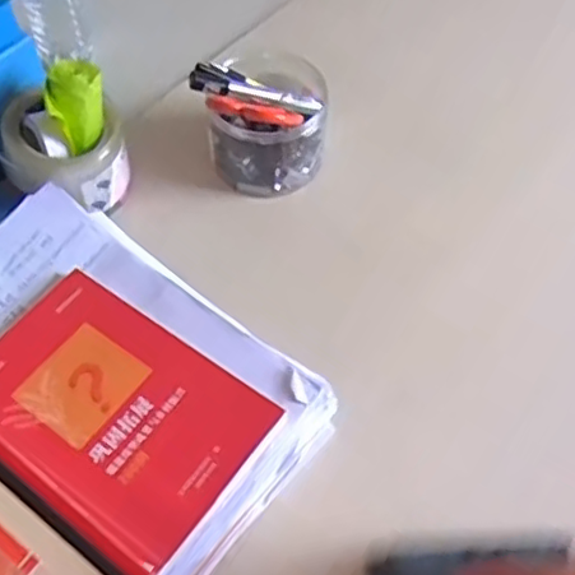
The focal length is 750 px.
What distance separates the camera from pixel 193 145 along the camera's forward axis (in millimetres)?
805

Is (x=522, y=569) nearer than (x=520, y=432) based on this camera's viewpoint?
Yes

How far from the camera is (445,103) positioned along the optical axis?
1268 millimetres

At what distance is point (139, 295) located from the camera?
59.2 centimetres

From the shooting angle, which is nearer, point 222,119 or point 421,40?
point 222,119

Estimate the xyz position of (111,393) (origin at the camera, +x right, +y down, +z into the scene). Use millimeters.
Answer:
(-129, 77, 543)

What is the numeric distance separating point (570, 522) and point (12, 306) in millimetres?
776

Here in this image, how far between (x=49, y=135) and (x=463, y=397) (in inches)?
22.74

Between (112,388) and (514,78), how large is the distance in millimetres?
905

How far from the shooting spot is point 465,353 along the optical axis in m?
0.918

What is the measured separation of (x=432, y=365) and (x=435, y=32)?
1.917 ft

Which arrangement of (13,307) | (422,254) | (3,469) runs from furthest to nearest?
(422,254) → (13,307) → (3,469)

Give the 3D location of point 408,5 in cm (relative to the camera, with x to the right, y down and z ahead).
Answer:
(19.0, -44.2, 118.3)

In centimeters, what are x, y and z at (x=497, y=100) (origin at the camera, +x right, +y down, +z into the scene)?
(34.3, -30.6, 123.3)

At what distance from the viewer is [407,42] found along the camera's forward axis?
1.242 metres

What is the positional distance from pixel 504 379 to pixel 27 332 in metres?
0.598

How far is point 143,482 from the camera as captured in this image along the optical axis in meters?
0.505

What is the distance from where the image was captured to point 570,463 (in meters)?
0.978

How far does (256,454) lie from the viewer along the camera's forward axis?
52.8 cm

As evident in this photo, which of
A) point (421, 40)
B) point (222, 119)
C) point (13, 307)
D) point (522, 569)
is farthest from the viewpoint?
point (421, 40)

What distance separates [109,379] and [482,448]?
585mm

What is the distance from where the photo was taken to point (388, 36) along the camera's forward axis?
1.242m

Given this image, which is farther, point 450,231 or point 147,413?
point 450,231
